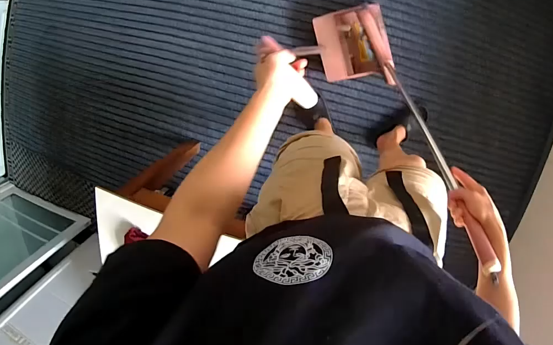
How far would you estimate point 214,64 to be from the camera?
1.327 meters

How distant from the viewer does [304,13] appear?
1208 mm

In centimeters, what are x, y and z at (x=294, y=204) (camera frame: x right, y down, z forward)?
(2.6, 4.8, 50.1)

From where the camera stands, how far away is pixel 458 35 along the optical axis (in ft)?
3.570

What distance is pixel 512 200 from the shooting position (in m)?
1.203

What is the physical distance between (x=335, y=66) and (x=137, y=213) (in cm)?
80.9

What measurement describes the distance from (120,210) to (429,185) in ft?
2.519

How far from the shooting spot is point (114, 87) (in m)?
1.420

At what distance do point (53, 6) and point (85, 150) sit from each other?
77.9 centimetres

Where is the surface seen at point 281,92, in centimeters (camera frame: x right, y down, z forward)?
(0.7, -12.5, 51.9)

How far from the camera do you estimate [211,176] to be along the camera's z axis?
1.332ft

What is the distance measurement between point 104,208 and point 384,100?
3.414 ft

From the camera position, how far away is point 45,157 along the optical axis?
1.673m

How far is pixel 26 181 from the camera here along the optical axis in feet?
5.761

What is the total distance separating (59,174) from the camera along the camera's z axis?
1.678 m

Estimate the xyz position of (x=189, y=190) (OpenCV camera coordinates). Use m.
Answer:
(-0.103, 0.023, 0.394)
